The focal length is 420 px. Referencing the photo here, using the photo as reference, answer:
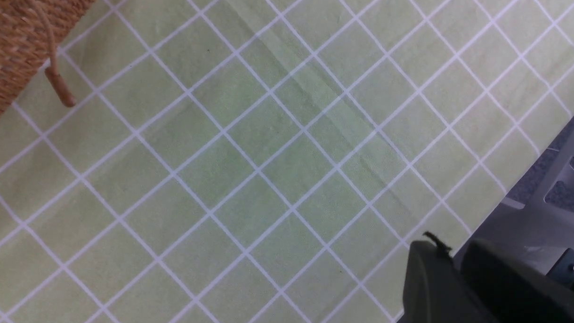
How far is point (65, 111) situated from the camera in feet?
0.98

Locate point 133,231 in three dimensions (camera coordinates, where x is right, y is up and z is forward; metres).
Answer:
(-0.107, -0.049, 0.298)

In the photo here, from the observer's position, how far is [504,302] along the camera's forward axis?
8.6 centimetres

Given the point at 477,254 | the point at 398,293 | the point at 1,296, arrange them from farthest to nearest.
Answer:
the point at 398,293, the point at 1,296, the point at 477,254

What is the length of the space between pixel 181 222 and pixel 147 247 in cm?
2.8

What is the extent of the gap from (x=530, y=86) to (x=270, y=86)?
23.5 centimetres

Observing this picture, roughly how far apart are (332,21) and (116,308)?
0.891 feet

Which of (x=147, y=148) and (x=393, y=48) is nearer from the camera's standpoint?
(x=147, y=148)

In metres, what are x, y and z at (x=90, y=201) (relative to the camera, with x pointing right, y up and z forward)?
(-0.136, -0.027, 0.294)

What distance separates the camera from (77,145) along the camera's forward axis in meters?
0.30

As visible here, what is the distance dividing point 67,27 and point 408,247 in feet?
0.98

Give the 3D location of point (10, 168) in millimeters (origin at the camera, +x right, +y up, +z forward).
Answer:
(-185, -5, 286)

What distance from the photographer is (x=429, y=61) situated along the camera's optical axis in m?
0.37

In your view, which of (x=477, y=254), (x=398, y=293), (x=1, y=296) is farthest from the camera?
(x=398, y=293)

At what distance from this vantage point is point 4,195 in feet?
0.93

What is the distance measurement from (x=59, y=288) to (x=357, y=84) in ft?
0.87

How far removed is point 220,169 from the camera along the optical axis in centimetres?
31.6

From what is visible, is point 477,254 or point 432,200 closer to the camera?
point 477,254

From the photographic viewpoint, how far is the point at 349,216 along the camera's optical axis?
332 millimetres

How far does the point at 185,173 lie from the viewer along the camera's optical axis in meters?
0.31

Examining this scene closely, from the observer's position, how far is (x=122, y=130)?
305 millimetres

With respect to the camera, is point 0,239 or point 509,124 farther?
point 509,124

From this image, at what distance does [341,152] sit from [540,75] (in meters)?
0.20
